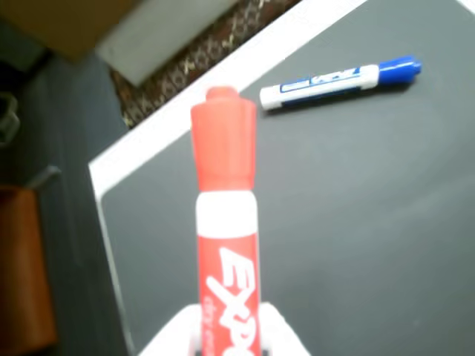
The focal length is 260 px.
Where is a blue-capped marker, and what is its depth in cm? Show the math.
Position in the image: (339, 75)
Endpoints: (338, 71), (342, 92)
Span in pixels = √((342 − 338)² + (92 − 71)²) = 21 px
Physical span ≈ 1.8 cm
Distance from the camera = focal length × physical span ÷ span in pixels = 260 × 1.8 ÷ 21 = 22.3 cm
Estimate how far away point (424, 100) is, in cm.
18.9
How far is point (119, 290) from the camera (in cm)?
28.6
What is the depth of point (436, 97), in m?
0.186
